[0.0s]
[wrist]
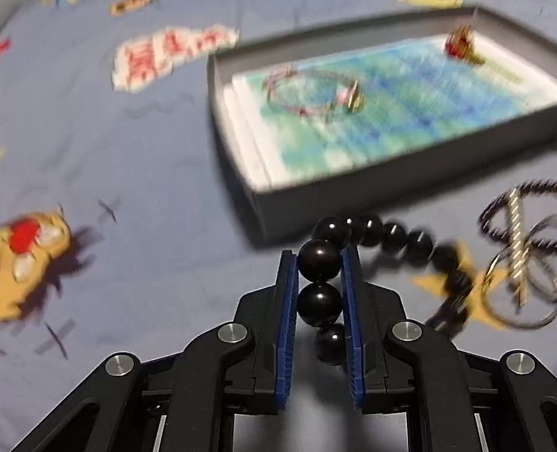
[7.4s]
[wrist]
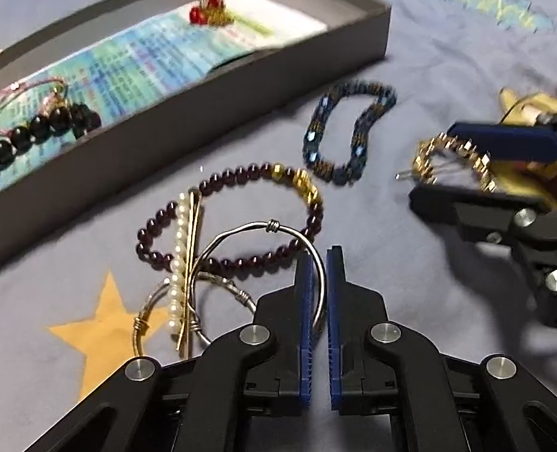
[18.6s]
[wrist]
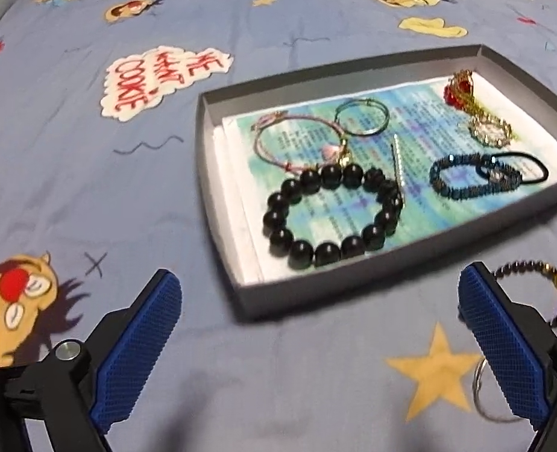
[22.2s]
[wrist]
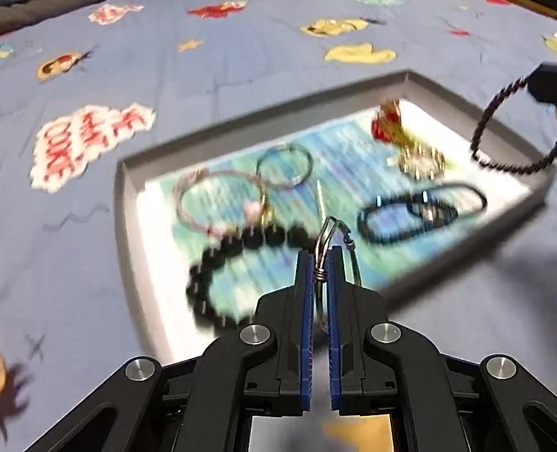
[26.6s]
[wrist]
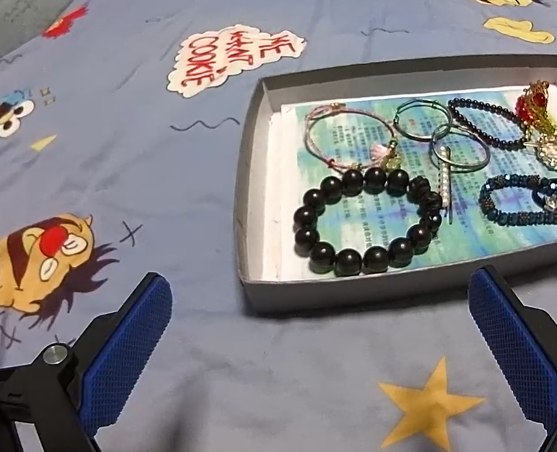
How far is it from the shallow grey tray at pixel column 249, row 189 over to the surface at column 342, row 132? approximately 3.8 in
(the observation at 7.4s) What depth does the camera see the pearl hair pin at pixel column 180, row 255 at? approximately 5.3 in
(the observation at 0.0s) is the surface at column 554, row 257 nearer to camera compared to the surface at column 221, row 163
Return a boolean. true
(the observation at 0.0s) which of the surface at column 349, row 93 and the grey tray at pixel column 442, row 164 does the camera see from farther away the surface at column 349, row 93
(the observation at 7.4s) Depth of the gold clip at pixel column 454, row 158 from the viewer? approximately 6.1 in
